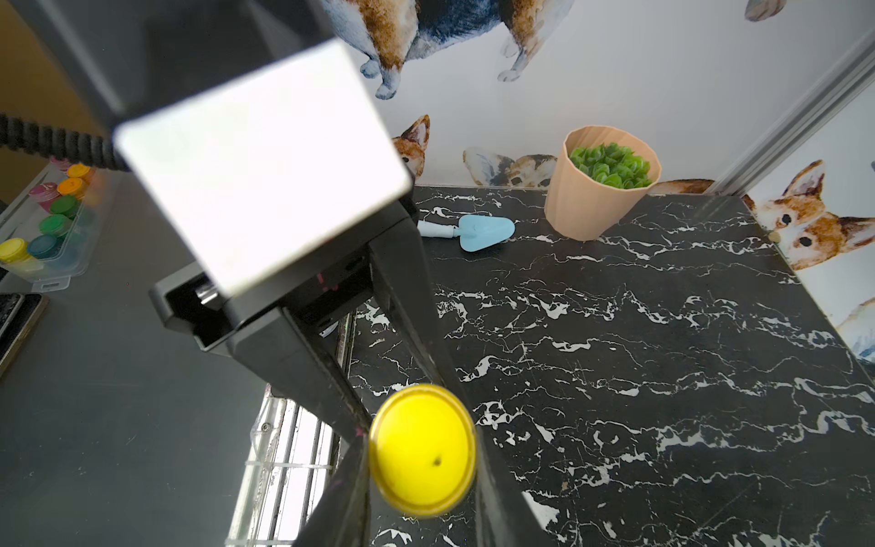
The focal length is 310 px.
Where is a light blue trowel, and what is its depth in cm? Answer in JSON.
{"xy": [478, 230], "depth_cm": 49.6}
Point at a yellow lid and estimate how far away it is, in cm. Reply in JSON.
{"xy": [424, 449], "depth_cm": 8.5}
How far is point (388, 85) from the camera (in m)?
0.481
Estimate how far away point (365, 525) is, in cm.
6.2
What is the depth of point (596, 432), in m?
0.363
